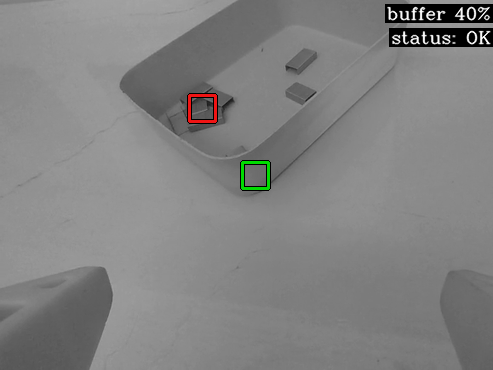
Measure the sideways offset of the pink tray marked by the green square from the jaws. Estimate: 1.0 cm to the left.
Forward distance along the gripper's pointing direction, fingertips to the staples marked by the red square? 17.7 cm forward.
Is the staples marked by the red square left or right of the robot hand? Confirmed: left.
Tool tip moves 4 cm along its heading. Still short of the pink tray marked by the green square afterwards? Yes
